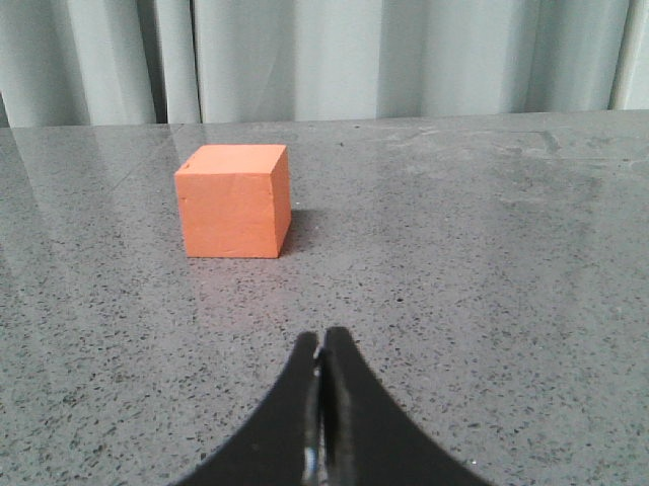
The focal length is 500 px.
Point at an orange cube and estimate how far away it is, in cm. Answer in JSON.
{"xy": [233, 200], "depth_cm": 31.0}
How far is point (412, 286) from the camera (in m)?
0.292
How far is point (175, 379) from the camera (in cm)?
23.0
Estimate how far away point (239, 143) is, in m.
0.569
